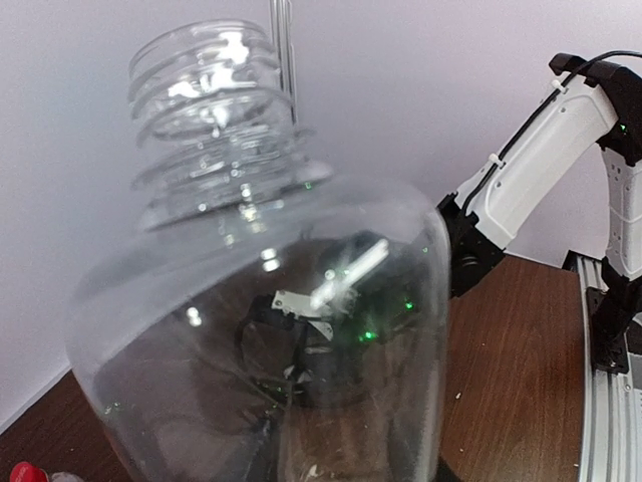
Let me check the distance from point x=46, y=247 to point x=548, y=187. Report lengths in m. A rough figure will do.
0.64 m
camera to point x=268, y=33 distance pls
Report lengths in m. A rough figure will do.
0.67 m
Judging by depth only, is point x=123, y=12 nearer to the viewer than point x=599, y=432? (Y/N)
N
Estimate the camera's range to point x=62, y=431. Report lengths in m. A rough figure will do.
0.33 m
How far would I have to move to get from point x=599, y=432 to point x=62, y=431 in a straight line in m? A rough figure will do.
0.72 m
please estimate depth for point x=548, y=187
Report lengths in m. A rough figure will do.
0.26 m
